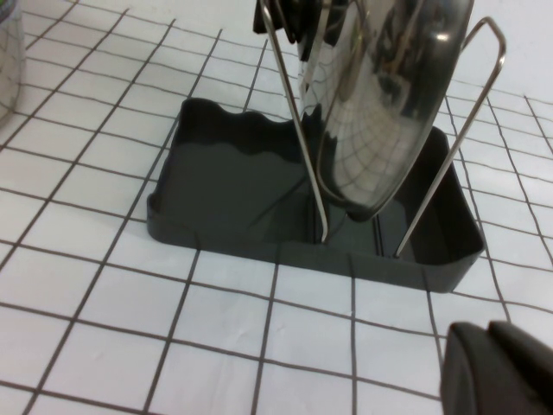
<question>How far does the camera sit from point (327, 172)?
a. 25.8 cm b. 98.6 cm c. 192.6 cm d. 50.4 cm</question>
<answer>a. 25.8 cm</answer>
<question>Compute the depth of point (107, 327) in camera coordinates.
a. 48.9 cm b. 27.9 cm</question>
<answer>b. 27.9 cm</answer>
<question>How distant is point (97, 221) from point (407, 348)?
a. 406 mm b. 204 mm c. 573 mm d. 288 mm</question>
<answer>b. 204 mm</answer>
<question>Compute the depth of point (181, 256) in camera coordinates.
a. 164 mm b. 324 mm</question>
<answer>b. 324 mm</answer>
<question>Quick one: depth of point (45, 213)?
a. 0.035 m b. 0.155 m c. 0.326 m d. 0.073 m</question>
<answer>c. 0.326 m</answer>
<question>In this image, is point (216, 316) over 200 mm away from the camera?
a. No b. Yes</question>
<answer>b. Yes</answer>
